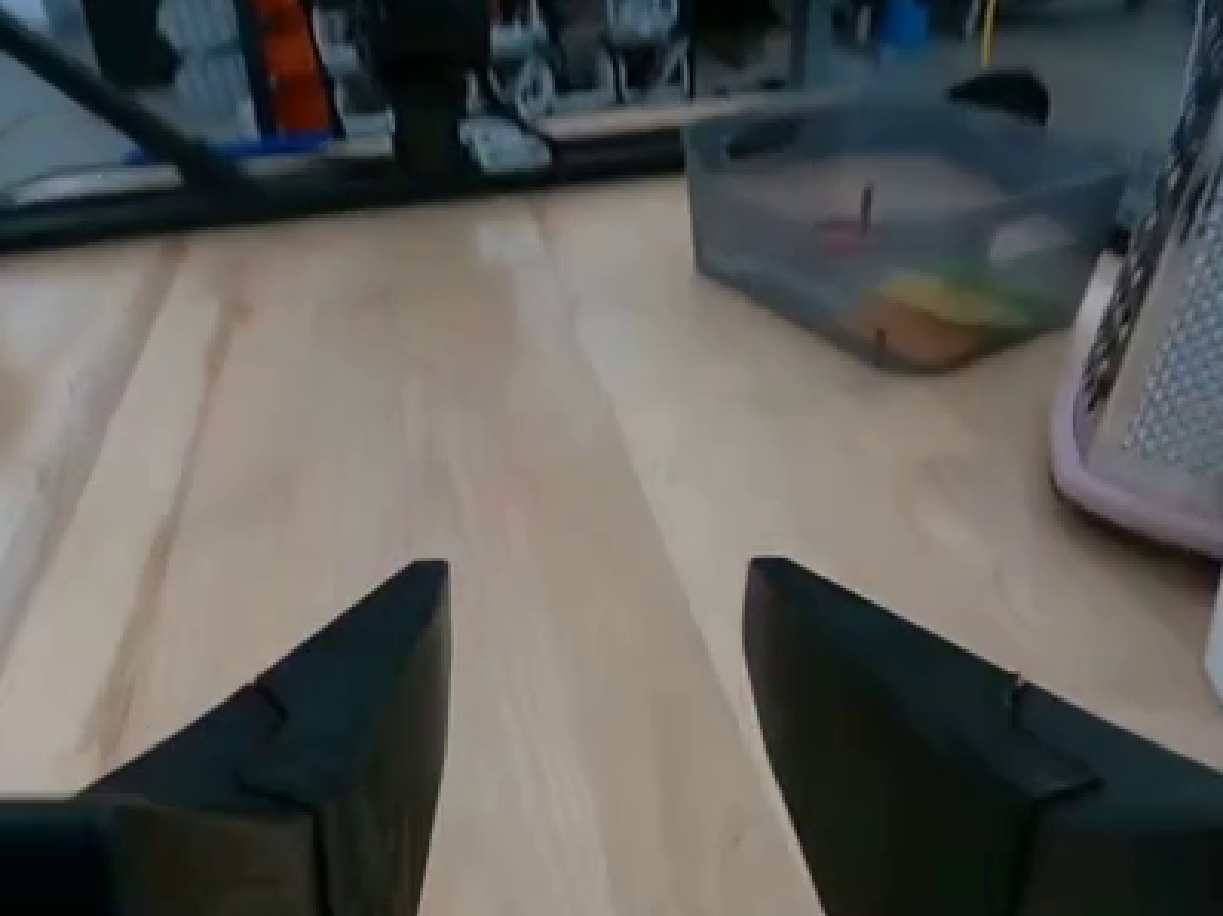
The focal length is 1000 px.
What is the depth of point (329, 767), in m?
0.062
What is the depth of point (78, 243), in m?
0.701
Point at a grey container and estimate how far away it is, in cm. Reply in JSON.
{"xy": [899, 219], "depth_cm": 42.7}
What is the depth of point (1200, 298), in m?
0.298
